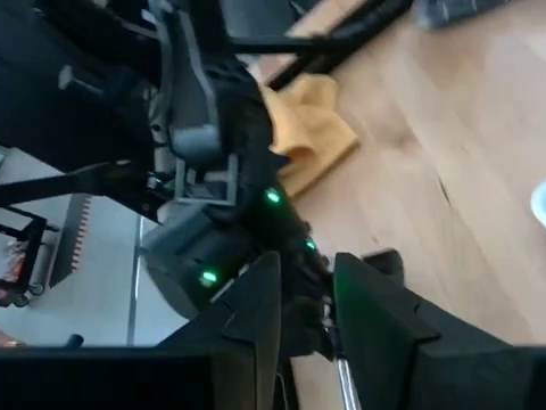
The surface at <411, 180> or the surface at <137, 339>, which one's closer?
Answer:
the surface at <411, 180>
Estimate the camera's range to the surface at <363, 115>.
Answer:
50.7 centimeters
Which of these is closer to the viewer: the surface at <14, 95> or the surface at <395, 208>?
Answer:
the surface at <395, 208>
